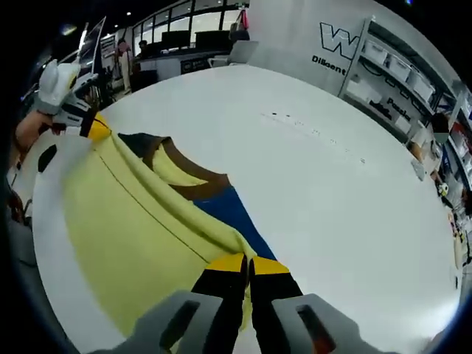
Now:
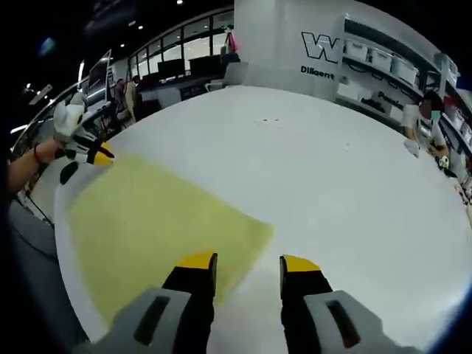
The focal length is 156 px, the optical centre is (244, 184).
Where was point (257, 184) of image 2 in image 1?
[260, 215]
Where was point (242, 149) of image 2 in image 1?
[243, 155]
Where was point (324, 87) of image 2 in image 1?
[335, 81]
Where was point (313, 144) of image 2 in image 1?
[329, 157]
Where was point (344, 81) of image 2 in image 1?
[355, 79]
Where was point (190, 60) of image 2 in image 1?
[197, 33]
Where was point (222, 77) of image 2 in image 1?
[227, 53]
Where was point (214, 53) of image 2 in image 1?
[224, 28]
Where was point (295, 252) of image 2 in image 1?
hidden
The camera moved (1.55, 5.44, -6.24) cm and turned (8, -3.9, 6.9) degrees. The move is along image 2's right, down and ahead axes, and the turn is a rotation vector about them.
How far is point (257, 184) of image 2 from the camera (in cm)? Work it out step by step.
In image 1: (260, 215)
Lens distortion: small
With the camera's turn undone = (260, 215) rotated by (-8, 3.9, -6.9) degrees = (277, 236)
Shift in y = 236 - 184 = 52 px
Pixels from centre = 236 - 184 = 52 px
Depth = (focal length × move down - pixels from centre × move ahead) / shift = (156 × 5.44 - 52 × (-6.24)) / 52 = (848.64 - (-324.48)) / 52 = 1173.12 / 52 = 22.6 cm
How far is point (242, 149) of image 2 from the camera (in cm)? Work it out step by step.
In image 1: (243, 155)
Lens distortion: small
With the camera's turn undone = (243, 155) rotated by (-8, 3.9, -6.9) degrees = (251, 177)
Shift in y = 177 - 149 = 28 px
Pixels from centre = 177 - 184 = -7 px
Depth = (focal length × move down - pixels from centre × move ahead) / shift = (156 × 5.44 - (-7) × (-6.24)) / 28 = (848.64 - 43.68) / 28 = 804.96 / 28 = 28.7 cm
